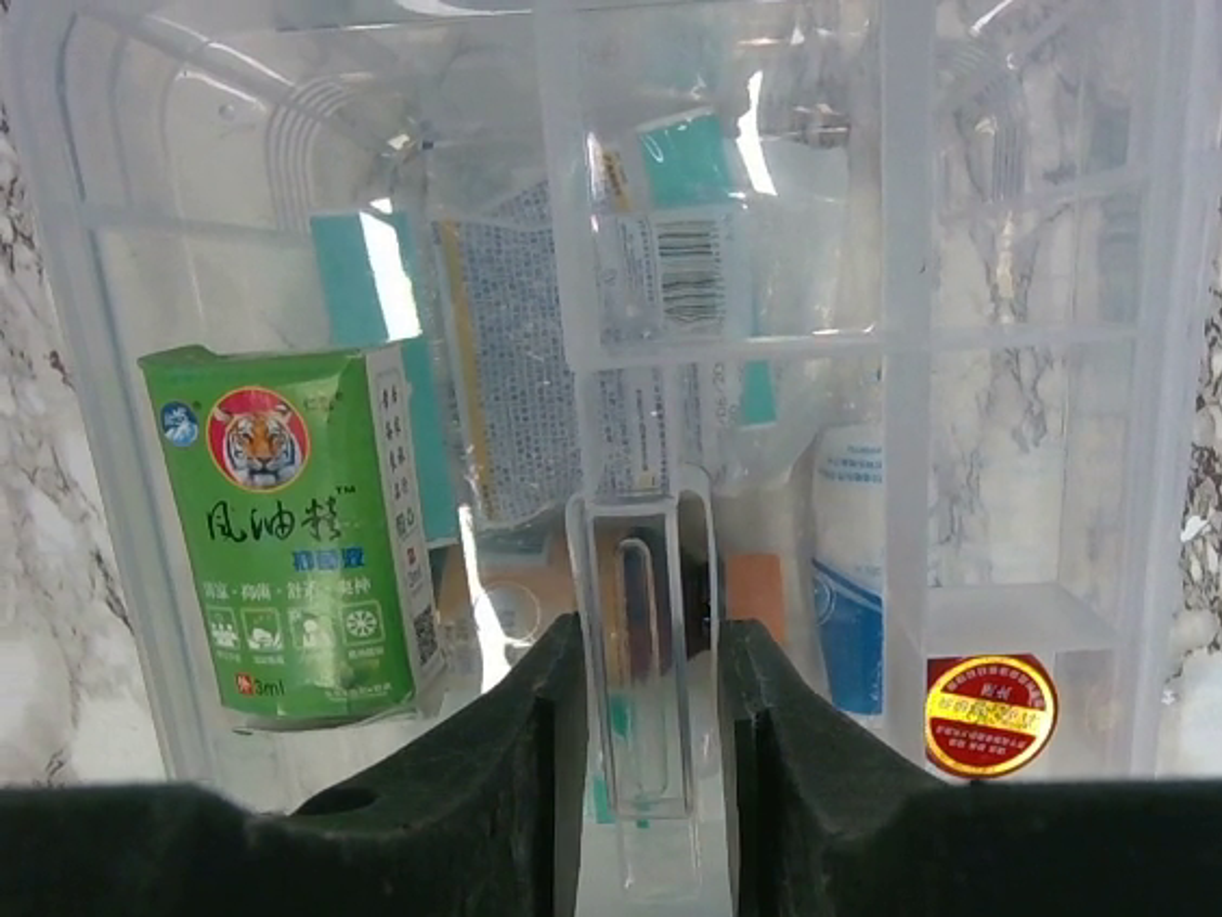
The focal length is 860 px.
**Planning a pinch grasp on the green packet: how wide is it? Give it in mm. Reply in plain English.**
About 34 millimetres across.

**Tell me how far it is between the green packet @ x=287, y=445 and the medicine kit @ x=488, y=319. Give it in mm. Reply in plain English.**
Somewhere around 83 millimetres.

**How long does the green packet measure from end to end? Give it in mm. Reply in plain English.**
close to 57 millimetres

